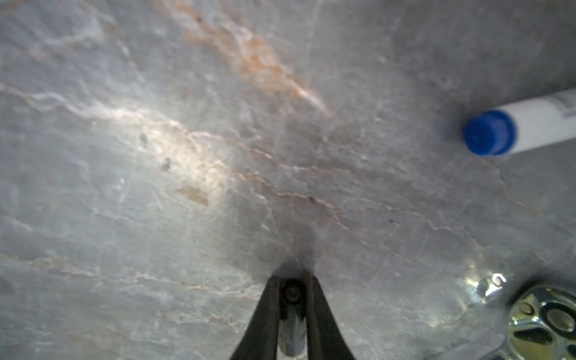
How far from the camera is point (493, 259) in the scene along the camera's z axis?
9.6cm

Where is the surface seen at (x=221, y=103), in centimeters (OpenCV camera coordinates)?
(-2.2, -2.1, 6.4)

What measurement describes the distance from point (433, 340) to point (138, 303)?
16.3 centimetres

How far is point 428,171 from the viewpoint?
7.6 centimetres

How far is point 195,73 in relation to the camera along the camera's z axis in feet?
0.199

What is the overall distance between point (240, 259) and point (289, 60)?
0.077 meters

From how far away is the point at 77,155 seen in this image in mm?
69

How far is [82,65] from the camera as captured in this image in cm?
5.9

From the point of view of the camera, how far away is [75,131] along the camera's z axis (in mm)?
66

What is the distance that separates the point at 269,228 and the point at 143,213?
0.049m

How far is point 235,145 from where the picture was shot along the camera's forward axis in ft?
0.228

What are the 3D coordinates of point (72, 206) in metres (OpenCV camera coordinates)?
(-0.083, 0.012, 0.076)

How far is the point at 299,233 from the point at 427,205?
5.4 centimetres

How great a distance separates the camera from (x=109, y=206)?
0.251 ft

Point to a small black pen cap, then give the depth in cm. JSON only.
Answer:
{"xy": [291, 292], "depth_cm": 8.8}

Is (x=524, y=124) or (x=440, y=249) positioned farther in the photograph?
(x=440, y=249)

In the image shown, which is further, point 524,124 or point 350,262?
point 350,262

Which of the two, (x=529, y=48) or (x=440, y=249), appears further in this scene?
(x=440, y=249)
